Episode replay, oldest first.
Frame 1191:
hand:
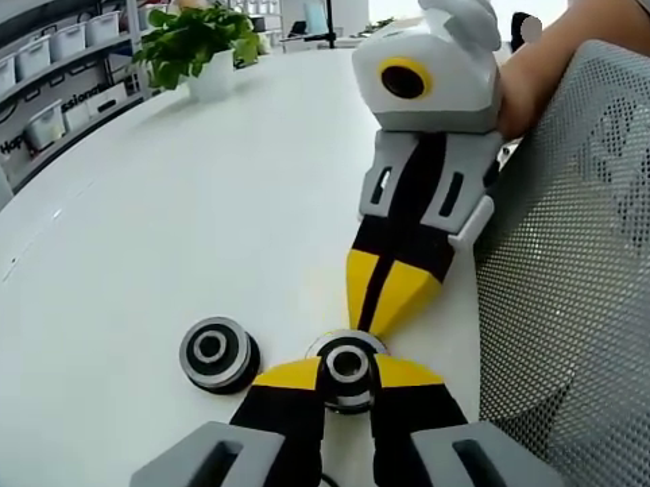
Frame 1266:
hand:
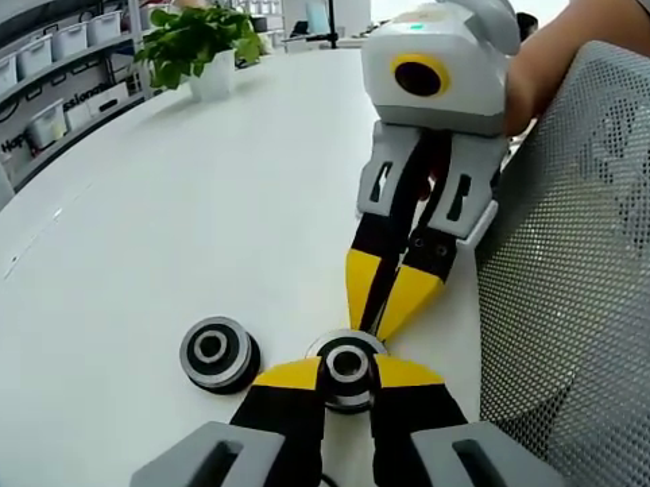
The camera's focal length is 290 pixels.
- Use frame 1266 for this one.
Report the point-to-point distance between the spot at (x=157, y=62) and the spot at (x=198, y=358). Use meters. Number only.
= 0.778
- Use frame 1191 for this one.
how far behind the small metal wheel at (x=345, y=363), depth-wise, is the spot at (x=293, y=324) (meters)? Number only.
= 0.033
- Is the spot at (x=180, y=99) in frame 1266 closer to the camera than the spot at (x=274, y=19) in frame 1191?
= yes
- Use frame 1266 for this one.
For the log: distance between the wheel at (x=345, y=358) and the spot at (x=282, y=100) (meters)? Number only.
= 0.547
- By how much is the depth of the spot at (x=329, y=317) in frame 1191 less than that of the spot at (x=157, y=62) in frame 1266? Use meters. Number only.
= 0.382
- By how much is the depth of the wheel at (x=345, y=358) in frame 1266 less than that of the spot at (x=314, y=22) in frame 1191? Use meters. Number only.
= 1.430
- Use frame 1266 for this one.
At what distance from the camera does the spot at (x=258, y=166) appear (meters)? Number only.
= 0.317
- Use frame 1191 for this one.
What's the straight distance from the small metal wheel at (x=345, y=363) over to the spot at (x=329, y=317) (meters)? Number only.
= 0.038
